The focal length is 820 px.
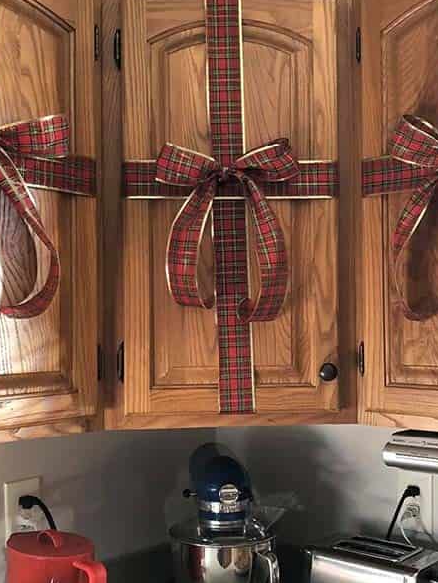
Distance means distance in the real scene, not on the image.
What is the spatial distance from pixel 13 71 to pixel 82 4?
0.19 metres

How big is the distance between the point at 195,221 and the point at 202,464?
53cm

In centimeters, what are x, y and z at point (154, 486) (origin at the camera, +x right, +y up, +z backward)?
(-14, -43, -182)

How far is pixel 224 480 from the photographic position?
1.52m

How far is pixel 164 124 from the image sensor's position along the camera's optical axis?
1346mm

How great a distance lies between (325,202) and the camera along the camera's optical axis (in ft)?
4.43

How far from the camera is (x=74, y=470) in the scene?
1.65 metres

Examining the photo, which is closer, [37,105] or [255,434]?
[37,105]

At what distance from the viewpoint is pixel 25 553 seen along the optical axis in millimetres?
1312

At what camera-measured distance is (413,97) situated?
4.25ft

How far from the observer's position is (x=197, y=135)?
134 centimetres

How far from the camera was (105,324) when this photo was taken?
4.46ft

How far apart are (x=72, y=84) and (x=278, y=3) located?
1.19 ft

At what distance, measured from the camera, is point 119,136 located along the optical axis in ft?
4.45

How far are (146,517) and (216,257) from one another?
0.74 metres

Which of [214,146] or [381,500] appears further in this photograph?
[381,500]

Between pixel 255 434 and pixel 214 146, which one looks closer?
pixel 214 146

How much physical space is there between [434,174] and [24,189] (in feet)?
1.97

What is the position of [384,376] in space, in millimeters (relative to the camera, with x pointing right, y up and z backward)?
(268, -137, -1318)

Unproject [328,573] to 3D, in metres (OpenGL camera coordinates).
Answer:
(0.20, -0.51, -1.48)

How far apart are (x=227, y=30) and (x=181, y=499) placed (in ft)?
3.08
